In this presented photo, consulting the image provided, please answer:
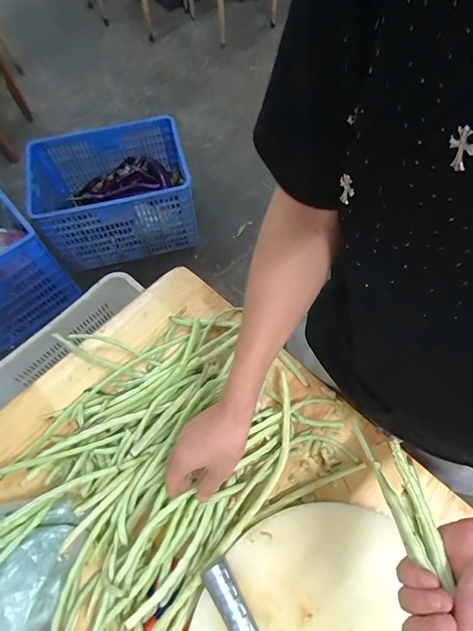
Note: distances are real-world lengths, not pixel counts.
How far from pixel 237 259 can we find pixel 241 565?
48.30 inches

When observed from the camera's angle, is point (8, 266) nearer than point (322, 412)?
No

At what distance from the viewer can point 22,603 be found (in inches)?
16.89

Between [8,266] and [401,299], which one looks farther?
[8,266]

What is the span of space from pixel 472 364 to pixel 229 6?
254.6 centimetres

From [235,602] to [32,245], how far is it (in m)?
1.220

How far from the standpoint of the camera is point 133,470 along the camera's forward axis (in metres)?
0.517

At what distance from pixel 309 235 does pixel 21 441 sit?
53.4 centimetres

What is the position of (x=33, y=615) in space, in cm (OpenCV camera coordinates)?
(-24.5, 36.3, 44.1)

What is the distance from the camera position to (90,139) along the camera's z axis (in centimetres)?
148.5

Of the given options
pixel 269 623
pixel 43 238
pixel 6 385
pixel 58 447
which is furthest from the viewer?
pixel 43 238

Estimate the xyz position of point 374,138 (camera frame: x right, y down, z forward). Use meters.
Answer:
(0.094, -0.120, 0.248)

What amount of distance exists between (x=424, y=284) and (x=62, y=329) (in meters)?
1.180

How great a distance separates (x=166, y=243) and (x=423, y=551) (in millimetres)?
1429

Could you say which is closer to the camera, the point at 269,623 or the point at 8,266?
the point at 269,623

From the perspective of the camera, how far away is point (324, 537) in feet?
1.550

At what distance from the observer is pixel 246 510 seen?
1.643ft

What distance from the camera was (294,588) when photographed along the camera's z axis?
0.452m

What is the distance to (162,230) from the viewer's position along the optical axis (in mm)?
1511

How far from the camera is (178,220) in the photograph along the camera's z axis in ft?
4.871

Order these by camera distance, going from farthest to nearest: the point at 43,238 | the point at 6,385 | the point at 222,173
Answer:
1. the point at 222,173
2. the point at 43,238
3. the point at 6,385

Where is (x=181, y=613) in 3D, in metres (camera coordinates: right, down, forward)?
(-0.069, 0.374, 0.457)

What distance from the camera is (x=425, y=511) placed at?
333mm
